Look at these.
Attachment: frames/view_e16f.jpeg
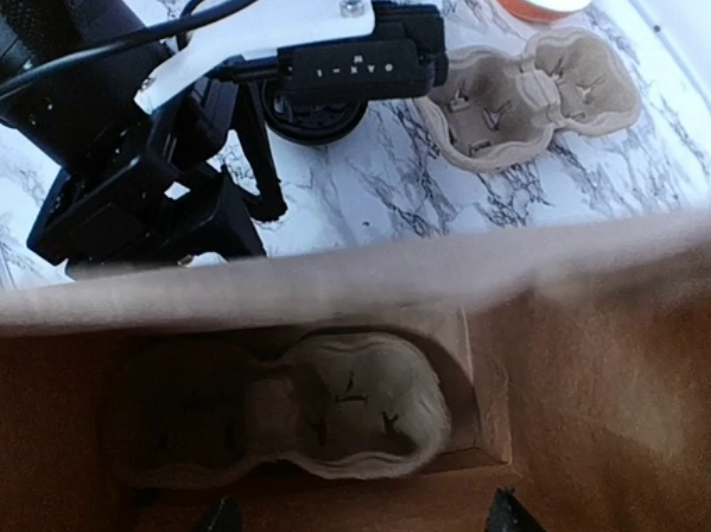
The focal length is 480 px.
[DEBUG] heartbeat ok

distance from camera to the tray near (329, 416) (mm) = 277
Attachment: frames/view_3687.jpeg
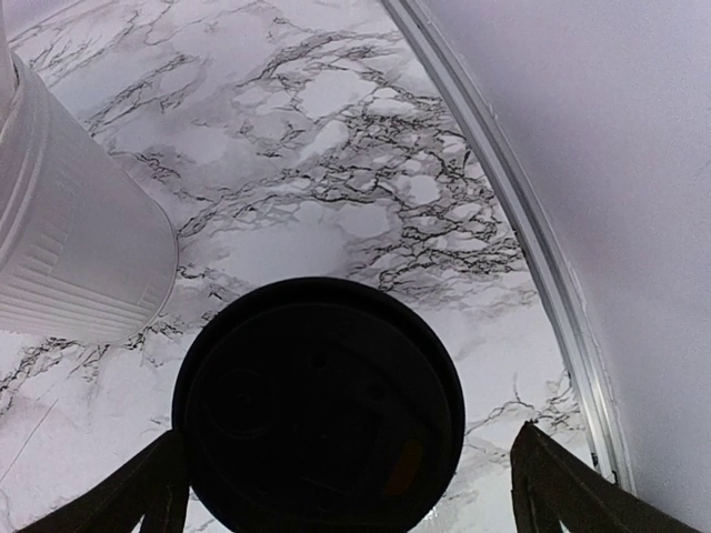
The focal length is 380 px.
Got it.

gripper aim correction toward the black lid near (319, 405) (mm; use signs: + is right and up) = (-8, 11)
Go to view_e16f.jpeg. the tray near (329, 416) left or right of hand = left
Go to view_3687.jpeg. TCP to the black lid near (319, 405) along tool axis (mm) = 9
